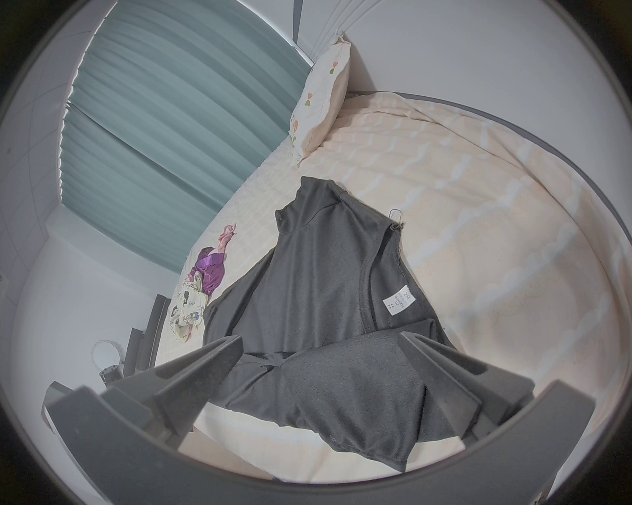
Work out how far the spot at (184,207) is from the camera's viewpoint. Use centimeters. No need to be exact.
155 cm
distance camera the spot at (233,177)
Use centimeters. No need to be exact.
147 cm
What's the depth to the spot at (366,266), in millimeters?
201 mm
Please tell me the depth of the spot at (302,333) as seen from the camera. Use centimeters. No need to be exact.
21 cm
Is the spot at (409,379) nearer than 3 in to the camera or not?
no
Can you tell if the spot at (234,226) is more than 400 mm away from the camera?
yes
